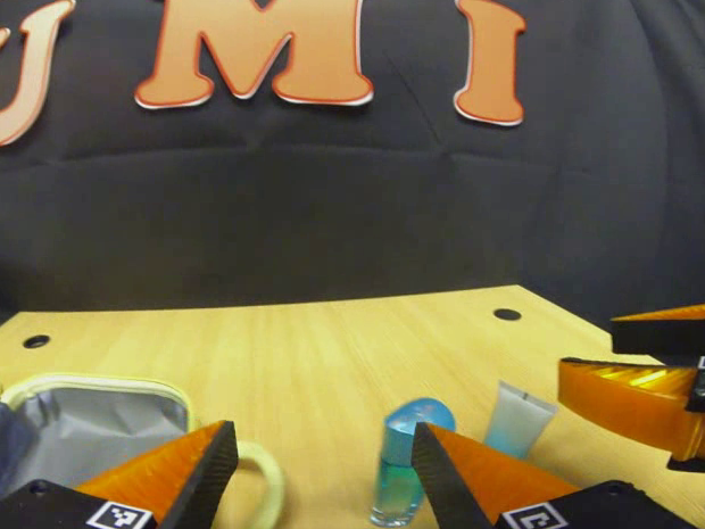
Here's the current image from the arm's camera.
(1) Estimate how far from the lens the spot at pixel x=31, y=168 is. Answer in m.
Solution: around 0.414 m
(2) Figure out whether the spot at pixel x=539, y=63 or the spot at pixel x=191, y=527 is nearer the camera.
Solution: the spot at pixel x=191, y=527
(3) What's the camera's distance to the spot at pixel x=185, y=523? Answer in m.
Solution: around 0.066 m
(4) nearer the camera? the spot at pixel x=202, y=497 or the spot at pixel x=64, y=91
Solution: the spot at pixel x=202, y=497
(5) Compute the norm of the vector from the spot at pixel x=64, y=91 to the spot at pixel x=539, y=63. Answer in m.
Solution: around 0.878 m
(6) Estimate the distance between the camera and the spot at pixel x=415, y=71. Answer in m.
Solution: around 0.519 m
